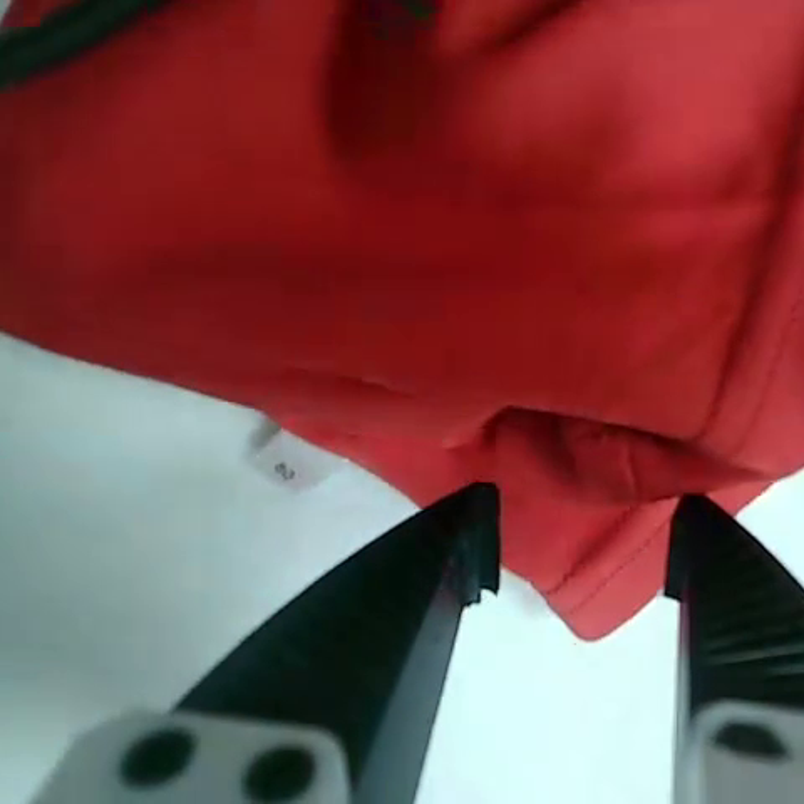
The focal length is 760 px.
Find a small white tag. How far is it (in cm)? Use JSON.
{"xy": [297, 464], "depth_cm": 16.9}
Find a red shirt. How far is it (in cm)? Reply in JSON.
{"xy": [319, 154], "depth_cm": 14.5}
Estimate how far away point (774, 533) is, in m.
0.175
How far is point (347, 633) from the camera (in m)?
0.094
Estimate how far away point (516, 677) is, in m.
0.181
